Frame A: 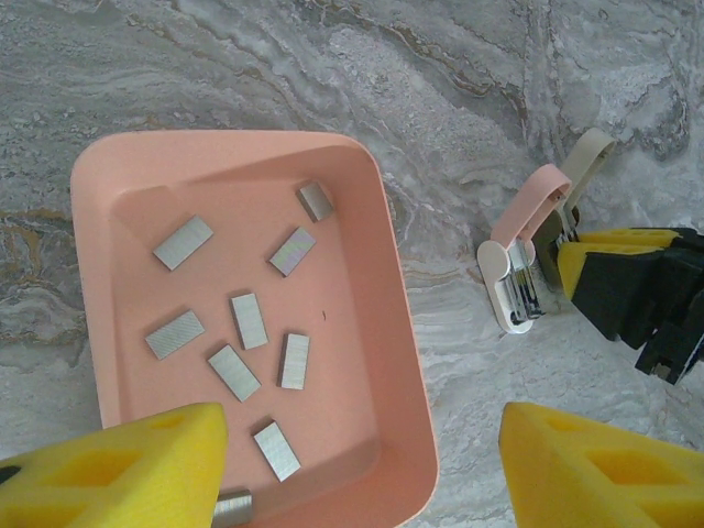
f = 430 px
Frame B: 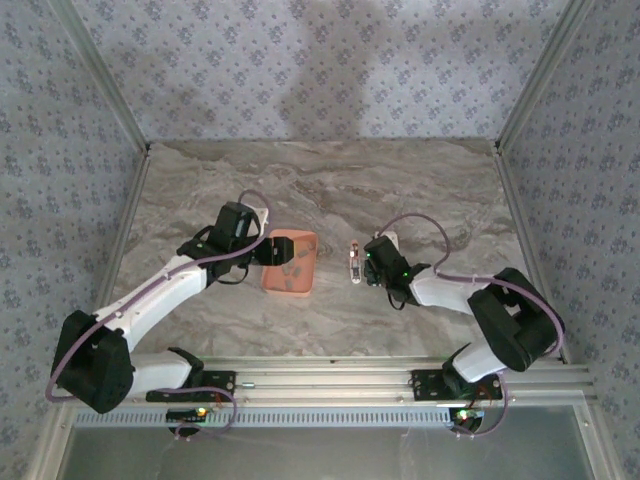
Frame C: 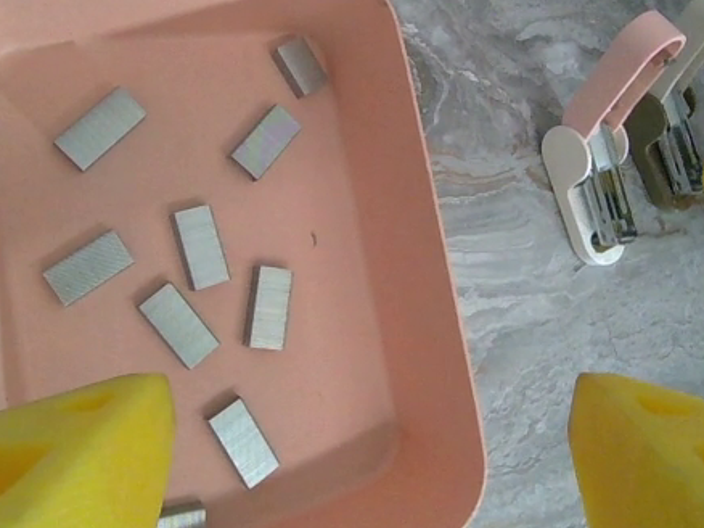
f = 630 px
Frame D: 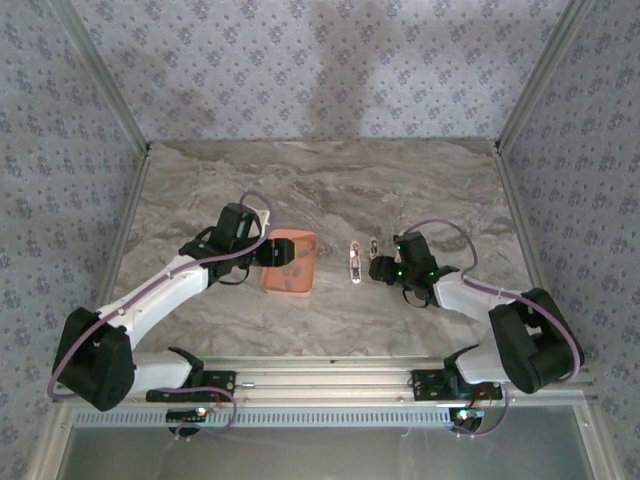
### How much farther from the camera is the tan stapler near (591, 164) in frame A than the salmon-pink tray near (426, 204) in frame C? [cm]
6.2 cm

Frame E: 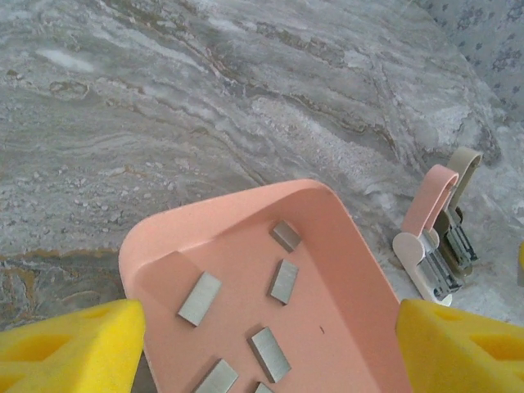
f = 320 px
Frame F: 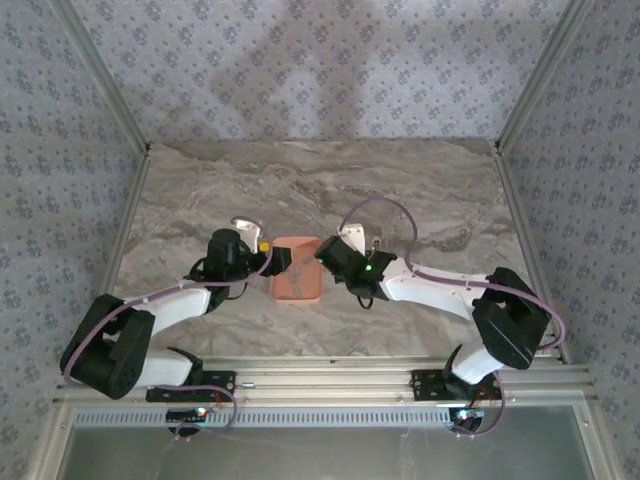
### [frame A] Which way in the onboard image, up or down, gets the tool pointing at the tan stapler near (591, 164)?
up

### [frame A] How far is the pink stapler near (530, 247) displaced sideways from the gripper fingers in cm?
right: 10.9 cm

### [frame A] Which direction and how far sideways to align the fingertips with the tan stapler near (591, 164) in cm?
right: 14.1 cm

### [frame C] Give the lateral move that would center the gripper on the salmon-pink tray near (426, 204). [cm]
right: 1.8 cm

